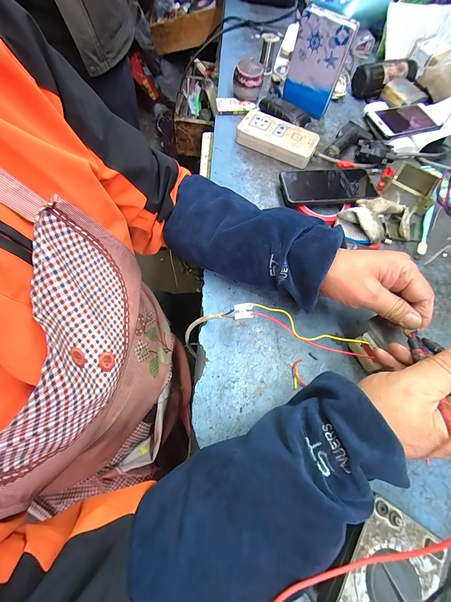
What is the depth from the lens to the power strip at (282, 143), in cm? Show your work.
Opposite edges: (238, 124), (314, 153)
Physical size across the line of sight ~ 15.5 cm
Size in the image = sqrt((314 - 238)**2 + (153 - 124)**2) = 81 px
Focal length ~ 260 px
Distance from the camera = focal length * physical size / size in the image = 260 * 15.5 / 81 = 49.8 cm
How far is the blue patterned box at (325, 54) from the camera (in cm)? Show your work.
Opposite edges: (335, 12), (297, 107)
Physical size across the line of sight ~ 19.2 cm
Size in the image = sqrt((335 - 297)**2 + (107 - 12)**2) = 102 px
Distance from the camera = focal length * physical size / size in the image = 260 * 19.2 / 102 = 48.9 cm
